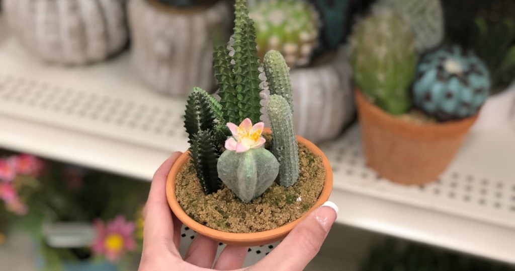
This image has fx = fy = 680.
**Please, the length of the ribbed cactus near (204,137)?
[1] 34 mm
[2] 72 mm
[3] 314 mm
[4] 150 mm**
2

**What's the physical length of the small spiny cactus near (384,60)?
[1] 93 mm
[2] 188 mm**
1

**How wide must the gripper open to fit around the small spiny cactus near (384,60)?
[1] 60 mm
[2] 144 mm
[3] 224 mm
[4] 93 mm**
1

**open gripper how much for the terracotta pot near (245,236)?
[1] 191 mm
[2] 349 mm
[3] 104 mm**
3

